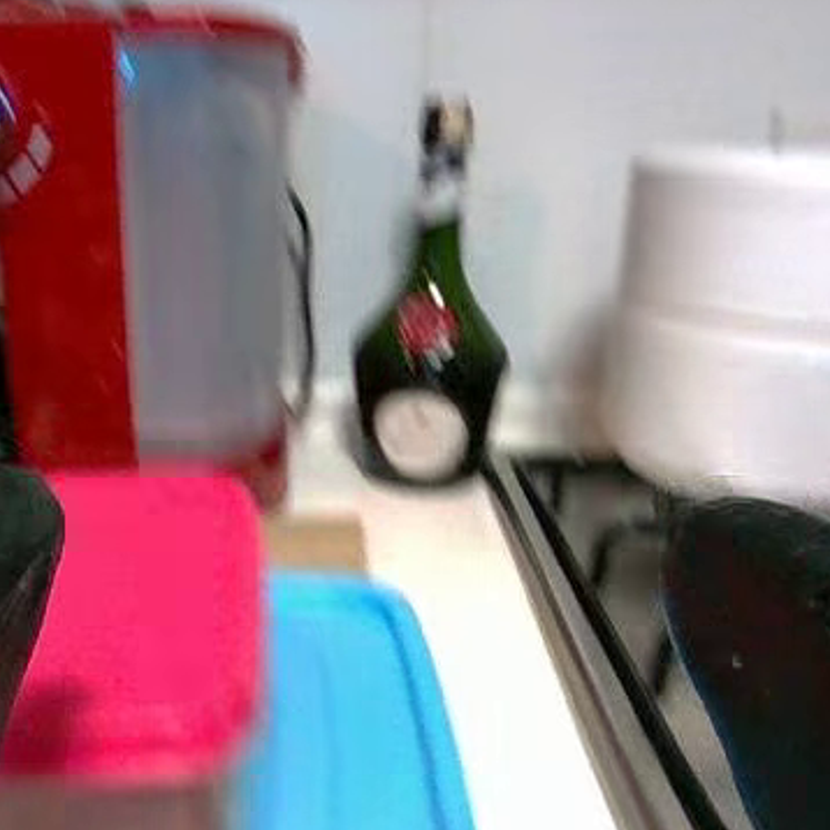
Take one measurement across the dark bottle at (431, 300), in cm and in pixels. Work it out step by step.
Physical size ≈ 21.9 cm
Edge pixels: (431, 100), (431, 483)
Size in pixels = 483 − 100 = 383 px
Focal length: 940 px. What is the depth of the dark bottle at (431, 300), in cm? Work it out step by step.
Depth = focal length × physical size / size in pixels = 940 × 21.9 / 383 = 53.7 cm
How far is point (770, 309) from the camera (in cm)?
42.0
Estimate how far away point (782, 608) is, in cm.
8.0
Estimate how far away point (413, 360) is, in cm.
54.0
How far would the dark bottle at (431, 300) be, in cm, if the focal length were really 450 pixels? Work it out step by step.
Depth = focal length × physical size / size in pixels = 450 × 21.9 / 383 = 25.7 cm
